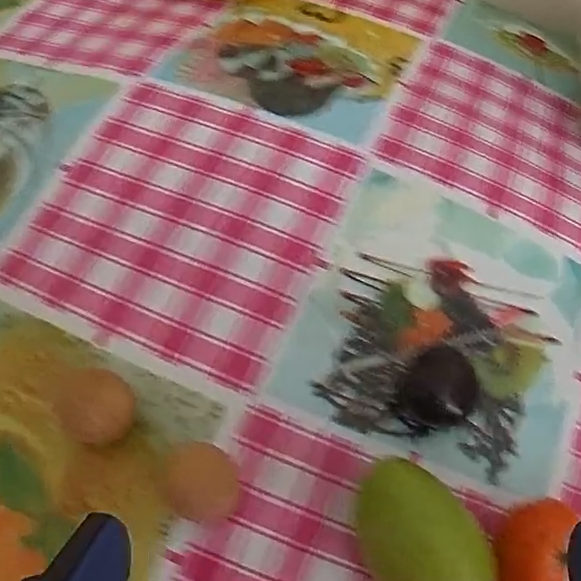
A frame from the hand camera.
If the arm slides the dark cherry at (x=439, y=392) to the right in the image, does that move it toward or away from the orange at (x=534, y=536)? Toward
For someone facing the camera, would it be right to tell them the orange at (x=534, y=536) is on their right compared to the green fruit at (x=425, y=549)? No
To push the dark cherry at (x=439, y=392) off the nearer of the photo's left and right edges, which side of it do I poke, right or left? Left
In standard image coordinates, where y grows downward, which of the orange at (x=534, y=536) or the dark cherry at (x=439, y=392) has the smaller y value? The dark cherry
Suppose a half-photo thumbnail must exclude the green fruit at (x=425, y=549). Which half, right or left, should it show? Left
